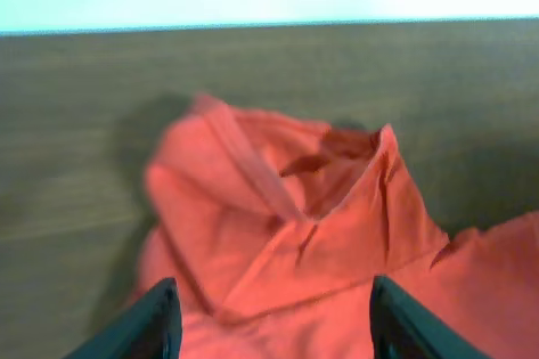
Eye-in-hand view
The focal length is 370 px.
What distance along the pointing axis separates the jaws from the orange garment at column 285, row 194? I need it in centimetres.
~12.4 cm.
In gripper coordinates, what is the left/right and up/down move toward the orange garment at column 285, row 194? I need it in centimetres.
Right by 0.5 cm, then down by 4.3 cm.
